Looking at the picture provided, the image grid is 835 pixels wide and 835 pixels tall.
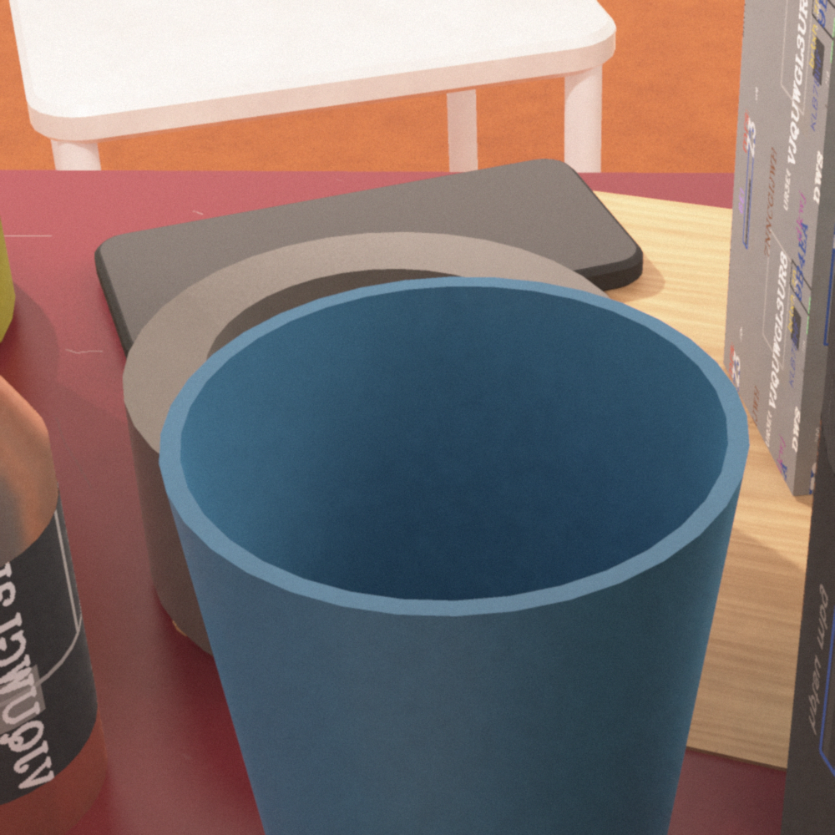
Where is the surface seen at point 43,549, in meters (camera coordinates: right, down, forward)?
(-0.066, 0.023, 0.335)

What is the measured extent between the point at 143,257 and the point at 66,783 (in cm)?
20.6

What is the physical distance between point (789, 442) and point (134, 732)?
0.163 metres

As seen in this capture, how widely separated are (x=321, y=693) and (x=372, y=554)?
0.072m

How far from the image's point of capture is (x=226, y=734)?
0.386 metres

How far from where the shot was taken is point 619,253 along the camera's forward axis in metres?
0.522

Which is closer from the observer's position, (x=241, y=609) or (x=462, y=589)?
(x=241, y=609)

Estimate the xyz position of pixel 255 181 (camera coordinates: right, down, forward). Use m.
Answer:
(-0.050, -0.073, 0.587)

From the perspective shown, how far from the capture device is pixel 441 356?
0.311 meters

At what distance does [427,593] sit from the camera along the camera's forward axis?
0.333 metres

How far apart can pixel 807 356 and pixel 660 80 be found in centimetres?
204.7

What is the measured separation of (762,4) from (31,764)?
225 mm

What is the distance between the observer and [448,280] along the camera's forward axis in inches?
12.09

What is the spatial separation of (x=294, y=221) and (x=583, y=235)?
3.27 inches

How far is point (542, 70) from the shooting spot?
1.396 m

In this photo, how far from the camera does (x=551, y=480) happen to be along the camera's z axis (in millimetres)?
318

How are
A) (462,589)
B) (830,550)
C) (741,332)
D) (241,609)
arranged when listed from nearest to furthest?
1. (830,550)
2. (241,609)
3. (462,589)
4. (741,332)

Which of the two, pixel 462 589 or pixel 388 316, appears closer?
pixel 388 316

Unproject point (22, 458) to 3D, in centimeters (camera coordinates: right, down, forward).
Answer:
(-6.8, 0.7, 32.7)

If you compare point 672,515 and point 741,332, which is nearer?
point 672,515

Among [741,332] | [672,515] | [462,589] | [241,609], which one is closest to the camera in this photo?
[241,609]

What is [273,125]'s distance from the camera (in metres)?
2.349

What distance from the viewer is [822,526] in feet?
0.648
